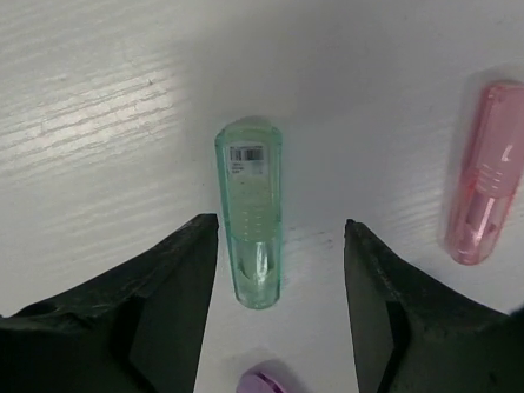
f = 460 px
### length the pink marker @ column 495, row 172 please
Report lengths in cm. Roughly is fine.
9

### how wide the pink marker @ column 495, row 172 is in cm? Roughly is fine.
3

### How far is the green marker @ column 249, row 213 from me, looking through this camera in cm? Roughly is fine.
19

